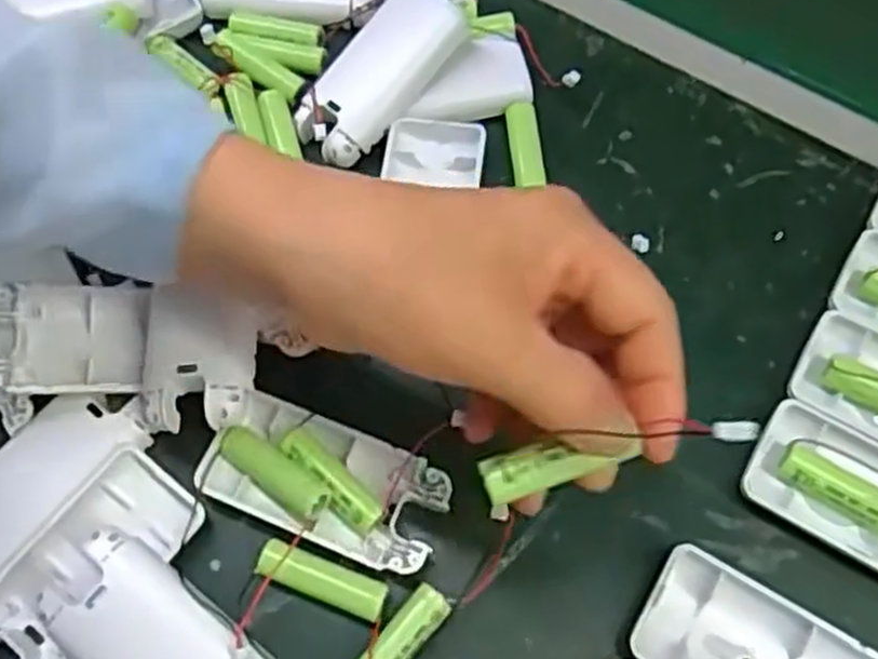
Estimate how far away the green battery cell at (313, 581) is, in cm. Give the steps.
Opposite edges: (258, 554), (385, 606)
Actual span ≈ 5.1 cm
Span in the image = √((385 − 258)² + (606 − 554)²) = 137 px
Focal length ≈ 850 px
Depth = focal length × actual span / span in the image = 850 × 5.1 / 137 = 31.6 cm
